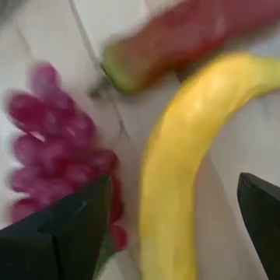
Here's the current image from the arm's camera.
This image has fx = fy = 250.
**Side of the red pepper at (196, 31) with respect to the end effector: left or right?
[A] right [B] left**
A

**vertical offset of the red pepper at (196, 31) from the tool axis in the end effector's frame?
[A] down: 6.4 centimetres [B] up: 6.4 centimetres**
B

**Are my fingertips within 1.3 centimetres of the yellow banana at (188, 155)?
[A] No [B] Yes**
A

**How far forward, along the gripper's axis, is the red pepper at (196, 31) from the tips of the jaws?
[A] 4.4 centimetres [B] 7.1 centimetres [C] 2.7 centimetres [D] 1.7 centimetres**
A

